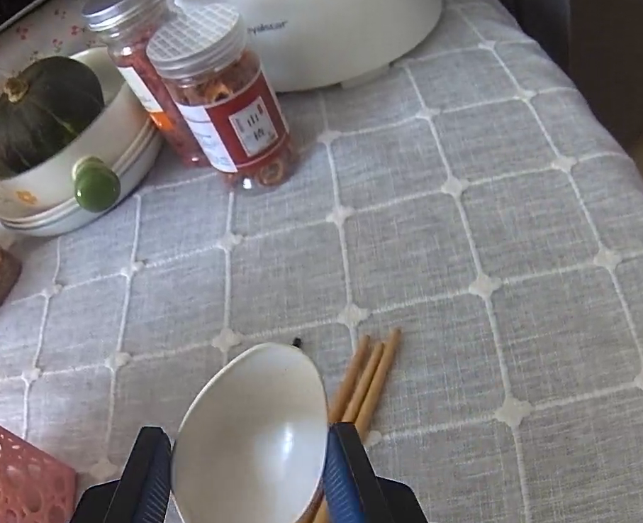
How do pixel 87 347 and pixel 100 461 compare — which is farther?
pixel 87 347

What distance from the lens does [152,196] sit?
0.379m

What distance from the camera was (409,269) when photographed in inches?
11.30

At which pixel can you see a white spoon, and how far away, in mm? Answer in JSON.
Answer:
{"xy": [252, 458], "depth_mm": 121}

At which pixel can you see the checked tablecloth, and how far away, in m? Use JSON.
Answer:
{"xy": [529, 245], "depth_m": 0.275}

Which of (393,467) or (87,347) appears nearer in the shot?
(393,467)

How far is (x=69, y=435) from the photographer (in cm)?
27.7

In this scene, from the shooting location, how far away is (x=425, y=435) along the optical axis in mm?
230

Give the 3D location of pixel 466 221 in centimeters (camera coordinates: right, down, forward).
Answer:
(8.4, -2.4, 29.5)

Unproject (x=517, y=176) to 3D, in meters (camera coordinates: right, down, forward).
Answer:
(0.121, -0.053, 0.302)

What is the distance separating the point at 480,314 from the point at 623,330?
0.253ft

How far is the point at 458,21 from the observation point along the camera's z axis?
411mm

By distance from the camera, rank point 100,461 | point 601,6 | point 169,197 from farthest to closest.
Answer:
point 601,6 > point 169,197 > point 100,461

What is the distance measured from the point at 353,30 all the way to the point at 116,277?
0.798ft

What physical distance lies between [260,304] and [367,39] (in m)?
0.210

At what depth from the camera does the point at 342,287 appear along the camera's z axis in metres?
0.292

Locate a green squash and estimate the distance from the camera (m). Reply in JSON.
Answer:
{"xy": [47, 118], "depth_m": 0.334}

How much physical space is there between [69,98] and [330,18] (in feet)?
0.654

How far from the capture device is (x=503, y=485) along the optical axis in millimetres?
206

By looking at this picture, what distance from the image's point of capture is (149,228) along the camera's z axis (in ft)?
1.191
